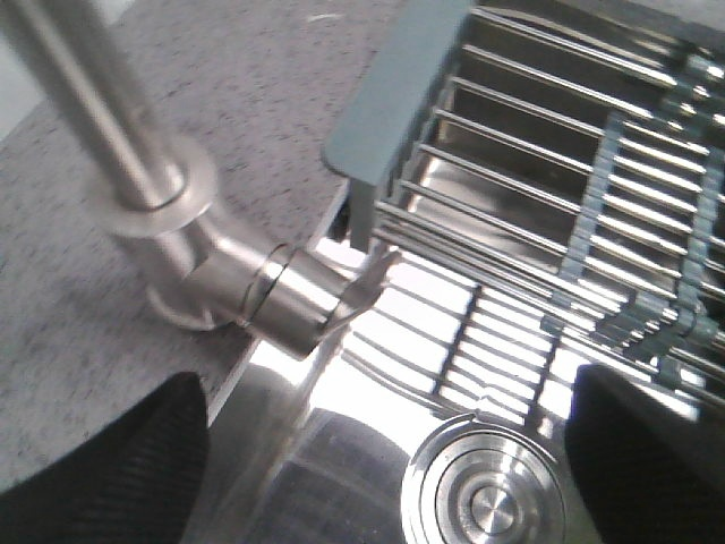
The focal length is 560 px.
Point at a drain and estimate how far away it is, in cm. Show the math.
Pixel: (479, 484)
Endpoints: (404, 479), (556, 479)
Span in the image = 556 - 404 = 152 px
Real span: about 11.6 cm
Distance from the camera = focal length * real span / span in the image = 560 * 11.6 / 152 = 42.7 cm
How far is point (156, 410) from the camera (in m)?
0.09
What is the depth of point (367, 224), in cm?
28.4
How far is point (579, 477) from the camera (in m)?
0.11
